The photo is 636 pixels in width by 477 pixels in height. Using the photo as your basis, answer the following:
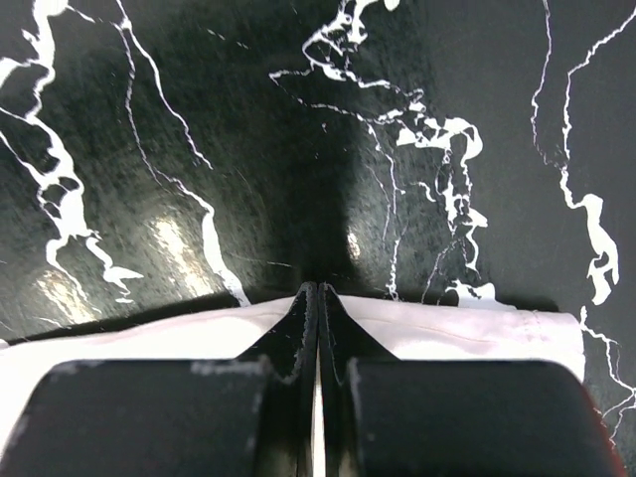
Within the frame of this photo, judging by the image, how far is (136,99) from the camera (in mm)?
123

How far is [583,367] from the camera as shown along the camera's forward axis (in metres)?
0.168

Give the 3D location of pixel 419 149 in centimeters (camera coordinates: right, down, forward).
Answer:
(3.5, -3.3, 13.7)

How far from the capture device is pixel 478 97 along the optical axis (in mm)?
133

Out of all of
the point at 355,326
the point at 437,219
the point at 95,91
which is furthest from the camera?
the point at 437,219

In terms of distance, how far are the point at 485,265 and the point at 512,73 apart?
0.072 meters

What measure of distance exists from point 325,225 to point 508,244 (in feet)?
0.243

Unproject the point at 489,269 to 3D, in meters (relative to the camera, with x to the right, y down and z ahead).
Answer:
(0.068, 0.011, 0.158)

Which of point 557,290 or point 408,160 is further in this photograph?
point 557,290

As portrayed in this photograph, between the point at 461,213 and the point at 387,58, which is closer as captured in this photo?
the point at 387,58

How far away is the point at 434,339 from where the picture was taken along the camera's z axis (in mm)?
155

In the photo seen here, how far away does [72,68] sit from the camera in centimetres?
11.8

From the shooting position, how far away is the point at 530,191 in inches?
5.79

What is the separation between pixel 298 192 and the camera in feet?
0.455

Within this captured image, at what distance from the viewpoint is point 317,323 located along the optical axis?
0.347 ft

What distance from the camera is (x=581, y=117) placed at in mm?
139

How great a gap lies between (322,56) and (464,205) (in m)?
0.074

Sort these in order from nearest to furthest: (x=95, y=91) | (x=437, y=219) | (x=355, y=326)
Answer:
(x=355, y=326), (x=95, y=91), (x=437, y=219)

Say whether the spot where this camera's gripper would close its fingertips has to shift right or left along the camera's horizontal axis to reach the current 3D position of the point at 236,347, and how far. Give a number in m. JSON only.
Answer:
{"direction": "left", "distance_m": 0.031}

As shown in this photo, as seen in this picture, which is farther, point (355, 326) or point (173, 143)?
point (173, 143)

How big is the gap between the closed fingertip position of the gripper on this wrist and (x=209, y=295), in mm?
42

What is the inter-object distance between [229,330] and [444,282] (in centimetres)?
8.7

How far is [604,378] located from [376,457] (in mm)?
209

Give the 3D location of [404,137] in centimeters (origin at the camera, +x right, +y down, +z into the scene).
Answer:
(2.9, -3.7, 13.5)

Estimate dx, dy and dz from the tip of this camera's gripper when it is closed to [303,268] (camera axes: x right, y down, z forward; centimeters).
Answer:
(-0.5, -0.9, 0.1)

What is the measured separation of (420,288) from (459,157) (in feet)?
0.175

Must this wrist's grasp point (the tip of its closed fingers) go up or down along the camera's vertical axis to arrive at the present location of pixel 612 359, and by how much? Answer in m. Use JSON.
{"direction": "down", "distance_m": 0.036}
